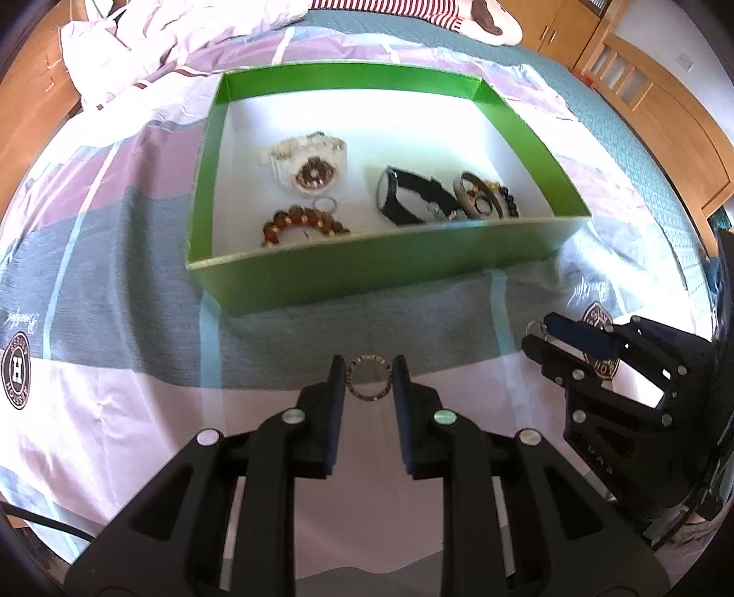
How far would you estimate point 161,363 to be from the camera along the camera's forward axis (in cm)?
14.5

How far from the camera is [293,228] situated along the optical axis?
7.87 inches

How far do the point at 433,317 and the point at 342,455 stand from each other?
109 millimetres

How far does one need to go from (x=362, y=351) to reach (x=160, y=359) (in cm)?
13.6

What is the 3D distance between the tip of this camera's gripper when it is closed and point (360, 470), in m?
0.074

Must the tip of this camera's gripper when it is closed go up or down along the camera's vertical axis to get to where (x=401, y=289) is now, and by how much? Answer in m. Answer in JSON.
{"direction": "up", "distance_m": 0.037}

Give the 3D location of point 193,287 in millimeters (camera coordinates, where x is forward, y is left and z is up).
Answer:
(172, 121, 4)

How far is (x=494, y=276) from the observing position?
207mm

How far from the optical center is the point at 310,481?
0.140m

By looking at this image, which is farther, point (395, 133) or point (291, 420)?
point (395, 133)

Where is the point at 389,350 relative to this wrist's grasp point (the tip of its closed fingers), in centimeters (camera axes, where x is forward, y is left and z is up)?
(4.9, -1.5, -0.2)

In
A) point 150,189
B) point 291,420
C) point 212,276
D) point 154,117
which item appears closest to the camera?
point 291,420

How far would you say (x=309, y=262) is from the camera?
0.132 m

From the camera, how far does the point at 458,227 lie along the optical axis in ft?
0.444

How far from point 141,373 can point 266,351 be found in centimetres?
8.7

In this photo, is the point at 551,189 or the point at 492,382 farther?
the point at 551,189

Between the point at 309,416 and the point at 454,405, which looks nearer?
the point at 309,416

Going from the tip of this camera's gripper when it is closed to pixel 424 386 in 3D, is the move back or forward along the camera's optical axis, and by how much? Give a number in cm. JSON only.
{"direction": "back", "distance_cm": 3.3}

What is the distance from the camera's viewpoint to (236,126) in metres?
0.230

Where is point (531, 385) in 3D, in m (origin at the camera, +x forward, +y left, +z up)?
(0.185, -0.128, -0.072)

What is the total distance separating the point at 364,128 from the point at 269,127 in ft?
0.327

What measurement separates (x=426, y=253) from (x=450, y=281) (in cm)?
5.7

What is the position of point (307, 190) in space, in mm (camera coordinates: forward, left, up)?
(206, 46, 79)

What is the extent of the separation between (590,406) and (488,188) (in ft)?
0.715

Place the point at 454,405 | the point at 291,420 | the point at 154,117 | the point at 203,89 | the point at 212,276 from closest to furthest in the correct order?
the point at 291,420
the point at 212,276
the point at 454,405
the point at 154,117
the point at 203,89

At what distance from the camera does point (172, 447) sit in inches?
4.72

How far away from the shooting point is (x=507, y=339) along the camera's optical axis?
196mm
